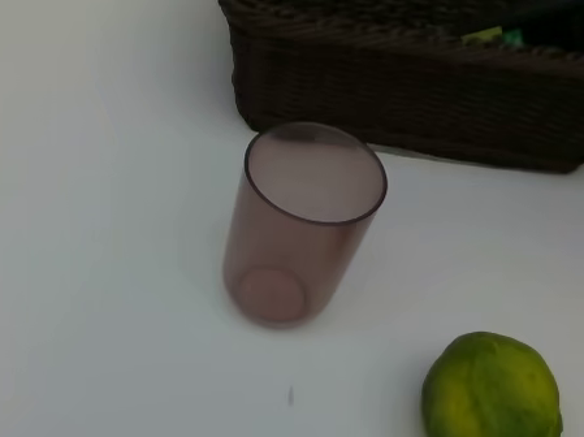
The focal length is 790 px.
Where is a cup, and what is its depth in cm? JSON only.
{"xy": [299, 220], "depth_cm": 35.1}
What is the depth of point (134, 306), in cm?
43.4
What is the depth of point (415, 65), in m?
0.46
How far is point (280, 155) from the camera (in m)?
0.39
